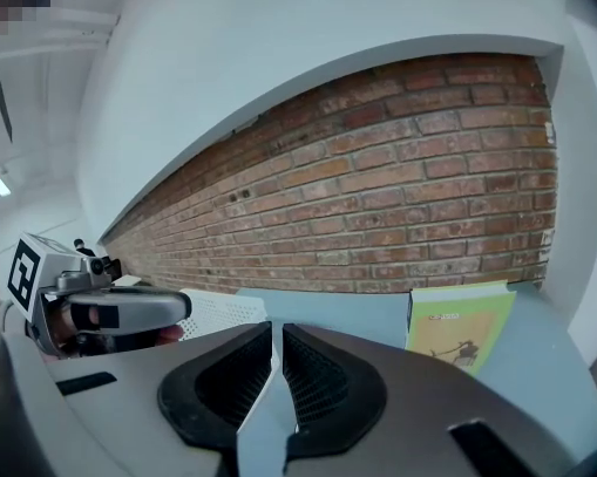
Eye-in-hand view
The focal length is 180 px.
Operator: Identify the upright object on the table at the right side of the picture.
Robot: A book
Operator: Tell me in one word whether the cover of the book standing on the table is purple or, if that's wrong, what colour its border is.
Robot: Green
Operator: Looking at this photo, is the spot at (x=151, y=291) or the basket at (x=222, y=313) farther from where the picture was taken?
Robot: The basket at (x=222, y=313)
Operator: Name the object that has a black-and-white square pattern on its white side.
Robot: Another hand-held gripper device
Operator: How far apart, point to point, are the basket at (x=222, y=313) and the spot at (x=151, y=291)?
Robot: 37.3cm
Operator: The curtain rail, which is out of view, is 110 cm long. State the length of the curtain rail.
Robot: The curtain rail is 110 cm long.
